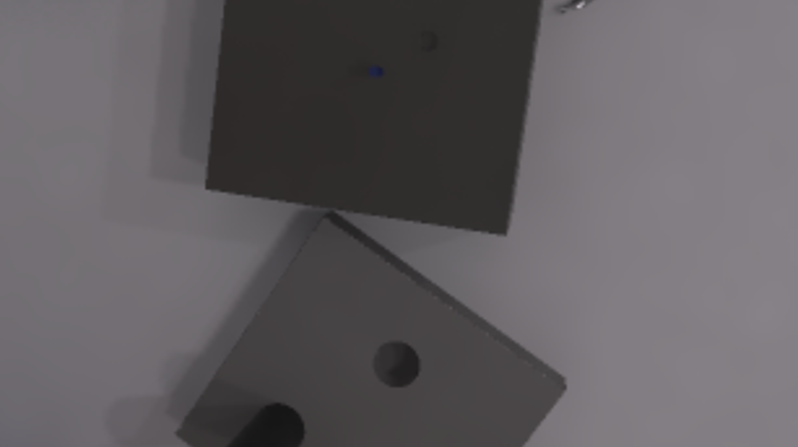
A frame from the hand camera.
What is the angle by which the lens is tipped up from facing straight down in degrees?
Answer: 12
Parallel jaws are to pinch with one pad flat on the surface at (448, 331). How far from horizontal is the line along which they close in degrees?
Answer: 90
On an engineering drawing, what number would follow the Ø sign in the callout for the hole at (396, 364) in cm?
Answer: 2
